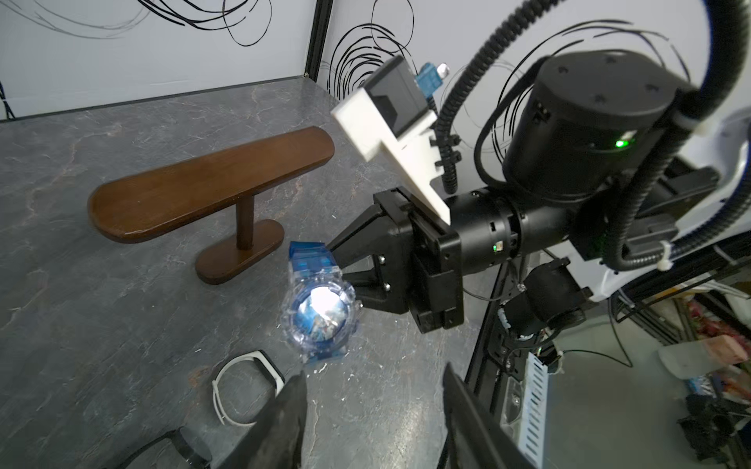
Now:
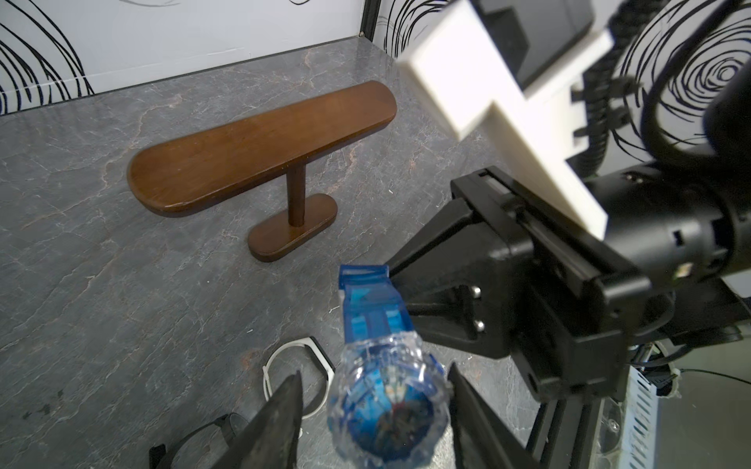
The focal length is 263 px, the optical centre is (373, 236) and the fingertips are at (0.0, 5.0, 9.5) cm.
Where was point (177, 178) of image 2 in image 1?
[137, 208]
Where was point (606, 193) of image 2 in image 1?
[462, 202]
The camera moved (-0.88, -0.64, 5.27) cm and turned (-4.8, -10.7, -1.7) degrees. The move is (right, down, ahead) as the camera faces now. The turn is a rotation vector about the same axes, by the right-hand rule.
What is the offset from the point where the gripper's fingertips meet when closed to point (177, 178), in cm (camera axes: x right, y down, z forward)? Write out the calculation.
Match in image 1: (137, 208)
Lens distortion: small
Corrected for the turn = (137, 208) rotated by (4.8, 10.7, 1.7) degrees = (213, 185)
Disparity in x = 213 - 177 = 36 px
Pixels from centre = 213 - 373 = -160 px
Depth = (focal length · move right - pixels from centre · move ahead) / disparity = (263 · (-0.88) - (-160) · 5.27) / 36 = (-231.44 - (-843.2)) / 36 = 611.76 / 36 = 17.0 cm
Right of the camera ≈ -12.7 cm
Down from the camera ≈ -3.6 cm
From the fingertips = (right, down, depth) - fingertips = (-12.7, -3.6, 17.0) - (0.0, 5.0, 9.5) = (-12.7, -8.6, 7.5) cm
Would the fingertips close on that exact spot? no
